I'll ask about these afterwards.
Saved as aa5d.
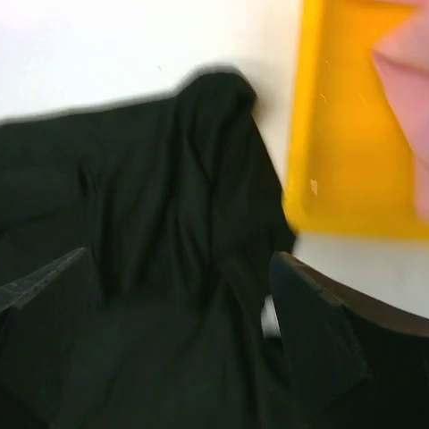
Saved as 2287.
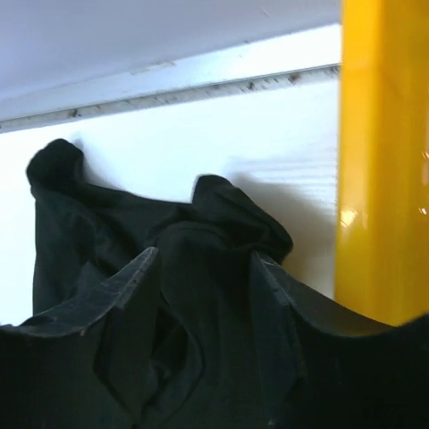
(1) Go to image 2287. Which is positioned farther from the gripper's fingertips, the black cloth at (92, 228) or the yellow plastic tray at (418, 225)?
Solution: the black cloth
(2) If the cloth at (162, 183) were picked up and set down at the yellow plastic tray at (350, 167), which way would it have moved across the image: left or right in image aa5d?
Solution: right
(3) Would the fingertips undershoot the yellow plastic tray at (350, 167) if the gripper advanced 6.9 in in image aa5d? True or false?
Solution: false
